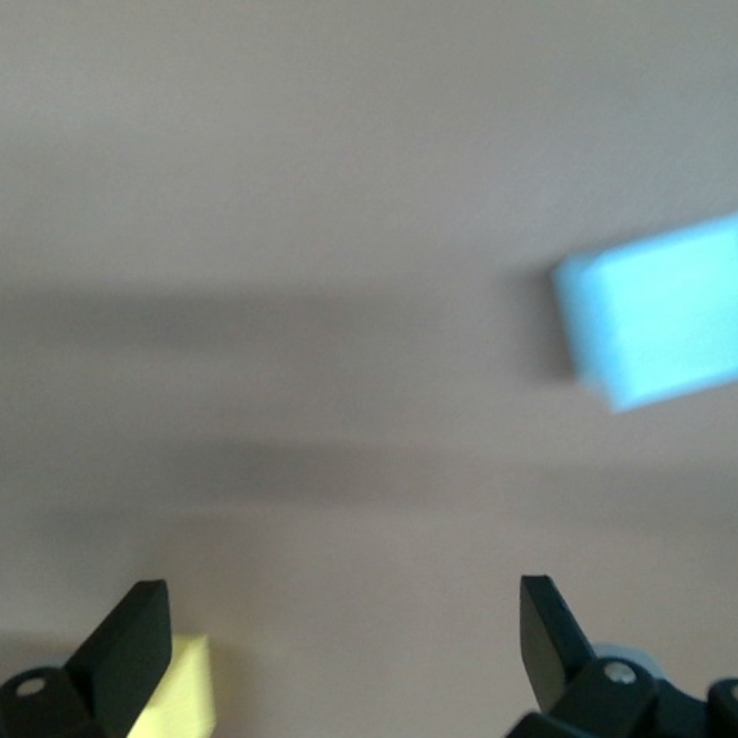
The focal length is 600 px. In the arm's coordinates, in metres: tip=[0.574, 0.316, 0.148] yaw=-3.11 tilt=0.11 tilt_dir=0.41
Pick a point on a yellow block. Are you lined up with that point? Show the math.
Yellow block: pixel (177, 711)
Where the gripper would land: (389, 441)
Offset right in the picture ≈ -0.113 m
Offset up in the picture ≈ -0.142 m
Picture right, in the arm's axes = (cos(yaw), sin(yaw)) = (cos(-3.11), sin(-3.11)) = (-1.000, -0.032)
Picture up, in the arm's axes = (-sin(yaw), cos(yaw)) = (0.032, -1.000)
Move = offset right * picture right + offset up * picture up = -0.113 * (-1.000, -0.032) + (-0.142) * (0.032, -1.000) = (0.108, 0.146) m
Goal = tip + move = (0.574, 0.316) + (0.108, 0.146) = (0.682, 0.462) m
Distance to move = sqrt(0.108^2 + 0.146^2) = 0.182 m
Lined up (within 0.02 m)? 0.182 >= 0.02, so no
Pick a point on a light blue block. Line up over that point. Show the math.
Light blue block: pixel (669, 314)
Where the gripper would land: (389, 441)
Offset right in the picture ≈ 0.117 m
Offset up in the picture ≈ 0.068 m
Picture right, in the arm's axes = (cos(yaw), sin(yaw)) = (cos(-3.11), sin(-3.11)) = (-1.000, -0.032)
Picture up, in the arm's axes = (-sin(yaw), cos(yaw)) = (0.032, -1.000)
Move = offset right * picture right + offset up * picture up = 0.117 * (-1.000, -0.032) + 0.068 * (0.032, -1.000) = (-0.115, -0.072) m
Goal = tip + move = (0.574, 0.316) + (-0.115, -0.072) = (0.459, 0.244) m
Distance to move = sqrt((-0.115)^2 + (-0.072)^2) = 0.136 m
Already lined up (within 0.02 m)? 0.136 >= 0.02, so no
